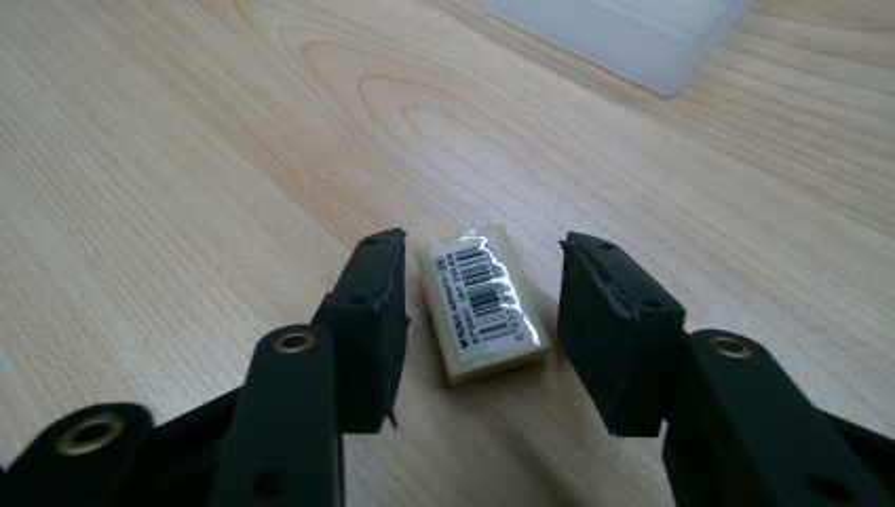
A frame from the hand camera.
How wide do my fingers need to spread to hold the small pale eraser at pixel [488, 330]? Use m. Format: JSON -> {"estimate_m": 0.022}
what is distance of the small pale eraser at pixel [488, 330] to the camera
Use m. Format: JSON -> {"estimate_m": 0.103}
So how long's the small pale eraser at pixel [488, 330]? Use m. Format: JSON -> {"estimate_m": 0.034}
